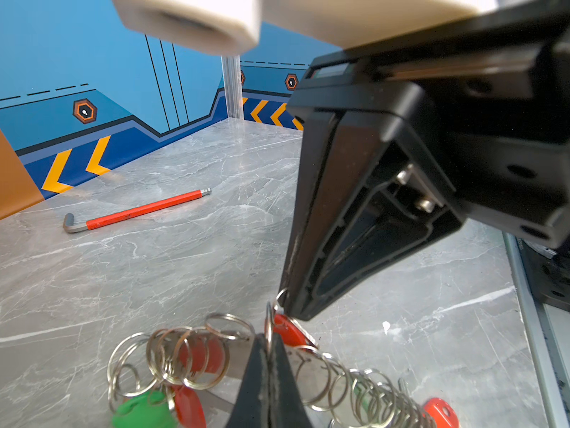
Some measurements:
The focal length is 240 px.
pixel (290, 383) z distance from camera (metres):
0.07
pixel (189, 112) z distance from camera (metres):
0.69
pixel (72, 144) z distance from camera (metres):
0.46
